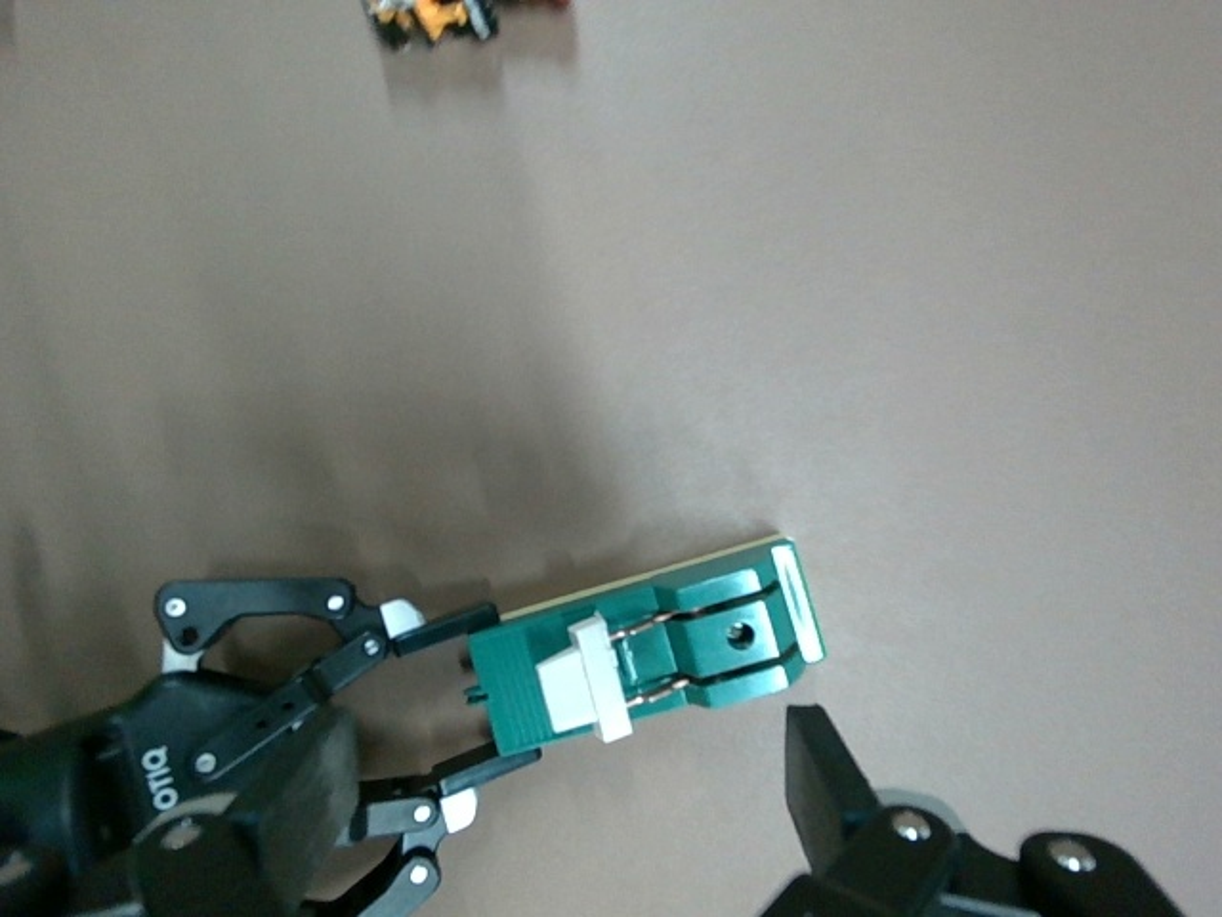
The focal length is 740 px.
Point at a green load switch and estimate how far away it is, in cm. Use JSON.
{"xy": [718, 629], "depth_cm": 23.4}
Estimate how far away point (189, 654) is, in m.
0.230
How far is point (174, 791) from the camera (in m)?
0.222
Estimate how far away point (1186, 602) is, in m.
0.280
